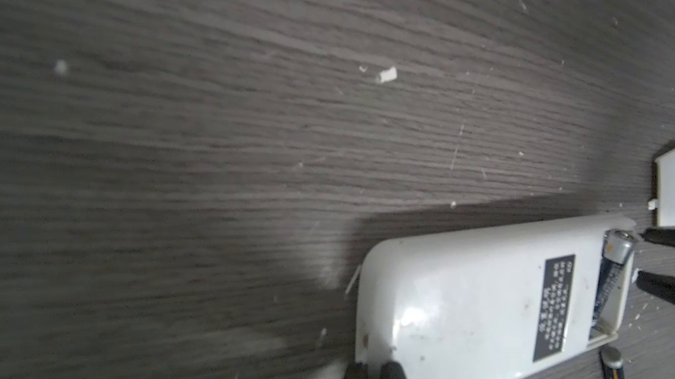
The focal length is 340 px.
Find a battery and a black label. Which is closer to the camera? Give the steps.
Battery: pixel (611, 359), depth ~ 18.4 cm
Black label: pixel (557, 281), depth ~ 12.1 cm
Comparison: 12.1 < 18.4
Closer: black label
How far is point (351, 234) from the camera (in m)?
0.100
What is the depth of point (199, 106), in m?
0.076
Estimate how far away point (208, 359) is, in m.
0.086
